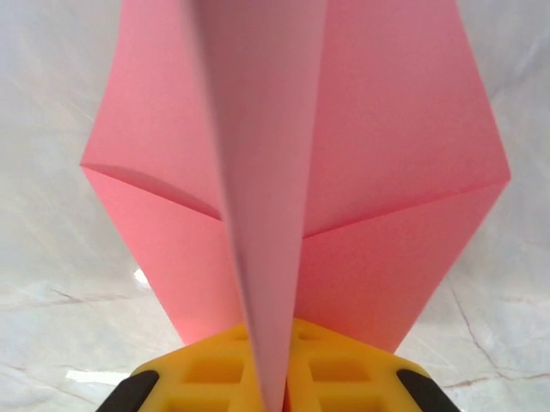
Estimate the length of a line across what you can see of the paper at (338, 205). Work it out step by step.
True span ≈ 10.0 cm
Edges: (104, 205), (491, 205)
Span in the image = 491 - 104 = 387 px
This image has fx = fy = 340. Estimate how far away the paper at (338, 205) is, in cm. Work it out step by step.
Distance from the camera = focal length × true span / span in the image = 340 × 10.0 / 387 = 8.8 cm
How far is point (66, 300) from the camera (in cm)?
10.9
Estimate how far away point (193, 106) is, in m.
0.084
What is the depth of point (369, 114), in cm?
7.8
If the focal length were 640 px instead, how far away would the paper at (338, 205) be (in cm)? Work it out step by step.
Distance from the camera = focal length × true span / span in the image = 640 × 10.0 / 387 = 16.5 cm
